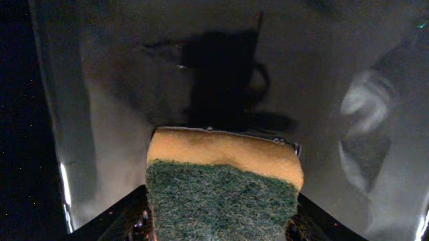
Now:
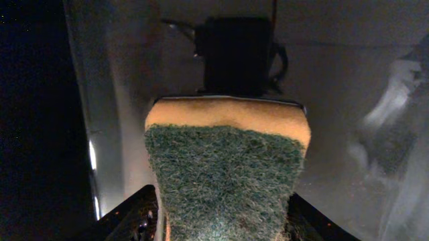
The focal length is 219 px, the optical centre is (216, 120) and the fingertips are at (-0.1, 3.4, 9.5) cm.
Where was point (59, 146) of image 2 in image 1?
[30, 182]
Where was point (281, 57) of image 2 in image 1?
[263, 74]
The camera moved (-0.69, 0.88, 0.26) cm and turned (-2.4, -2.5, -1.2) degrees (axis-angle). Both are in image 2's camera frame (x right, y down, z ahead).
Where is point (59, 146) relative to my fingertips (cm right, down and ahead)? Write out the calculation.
Match in image 1: (30, 182)
Lens distortion: small
Without the rotation = (30, 182) rotated by (2.4, 2.5, 1.2) degrees = (47, 167)
Disparity in y = 167 − 146 = 21 px
Pixels from centre = 167 − 120 = 47 px
Depth = (focal length × move down − pixels from centre × move ahead) ÷ disparity = (219 × 0.88 − 47 × 0.26) ÷ 21 = (192.72 − 12.22) ÷ 21 = 180.5 ÷ 21 = 8.6 cm
Right of the camera = (x − centre x) × depth ÷ focal length = (59 − 216) × 8.6 ÷ 219 = -6.2 cm
Down from the camera = (y − centre y) × depth ÷ focal length = (146 − 120) × 8.6 ÷ 219 = 1.0 cm
From the fingertips = (right, down, depth) − fingertips = (-6.2, 1.0, 8.6) − (-0.1, 3.4, 9.5) = (-6.1, -2.4, -0.9) cm
If I closed now, would that point be between the fingertips? no
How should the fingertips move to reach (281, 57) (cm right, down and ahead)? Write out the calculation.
Match in image 1: (263, 74)
Lens distortion: small
Without the rotation = (263, 74) rotated by (2.4, 2.5, 1.2) degrees = (275, 65)
Disparity in y = 65 − 57 = 8 px, too small to triangulate
Estimated depth ≈ 8.3 cm
Right of the camera = (x − centre x) × depth ÷ focal length = (281 − 216) × 8.3 ÷ 219 = 2.5 cm
Down from the camera = (y − centre y) × depth ÷ focal length = (57 − 120) × 8.3 ÷ 219 = -2.4 cm
From the fingertips = (right, down, depth) − fingertips = (2.5, -2.4, 8.3) − (-0.1, 3.4, 9.5) = (2.6, -5.8, -1.2) cm
If I closed now, would that point be between the fingertips? no
